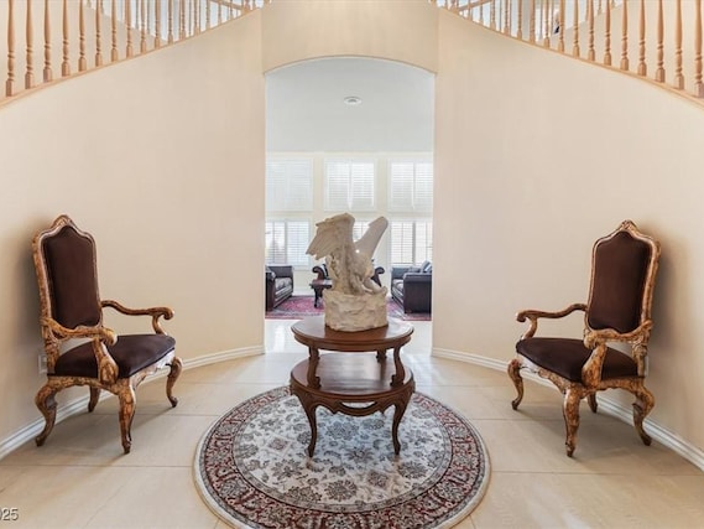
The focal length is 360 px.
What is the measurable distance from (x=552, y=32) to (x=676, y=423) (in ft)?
10.7

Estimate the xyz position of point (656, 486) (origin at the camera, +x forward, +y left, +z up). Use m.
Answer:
(1.82, -1.51, -1.10)

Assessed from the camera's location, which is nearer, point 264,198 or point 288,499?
point 288,499

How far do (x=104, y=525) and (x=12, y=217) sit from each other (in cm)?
170

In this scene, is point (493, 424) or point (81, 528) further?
point (493, 424)

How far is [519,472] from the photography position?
1.90 metres

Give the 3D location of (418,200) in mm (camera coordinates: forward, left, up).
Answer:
(8530, -1568, 1521)

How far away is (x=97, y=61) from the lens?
250cm

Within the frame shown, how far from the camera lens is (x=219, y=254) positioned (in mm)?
3465

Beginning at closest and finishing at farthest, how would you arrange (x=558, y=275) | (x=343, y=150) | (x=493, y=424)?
(x=493, y=424) → (x=558, y=275) → (x=343, y=150)

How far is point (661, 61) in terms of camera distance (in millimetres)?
2205

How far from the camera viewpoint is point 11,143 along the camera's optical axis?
6.48 ft

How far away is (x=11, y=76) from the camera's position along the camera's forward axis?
198 cm

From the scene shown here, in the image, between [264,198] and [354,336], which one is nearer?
[354,336]

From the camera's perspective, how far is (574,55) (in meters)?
2.76

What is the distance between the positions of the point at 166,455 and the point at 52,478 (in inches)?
20.2

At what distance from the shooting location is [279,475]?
6.03 feet

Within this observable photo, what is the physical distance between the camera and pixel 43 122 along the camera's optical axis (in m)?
2.17

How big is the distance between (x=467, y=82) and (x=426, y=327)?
3.07 m

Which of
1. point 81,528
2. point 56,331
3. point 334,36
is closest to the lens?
point 81,528

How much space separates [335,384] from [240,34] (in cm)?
341

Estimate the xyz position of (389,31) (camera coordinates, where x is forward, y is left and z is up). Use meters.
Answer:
(3.56, -0.36, 2.29)

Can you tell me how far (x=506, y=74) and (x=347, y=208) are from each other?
549 cm
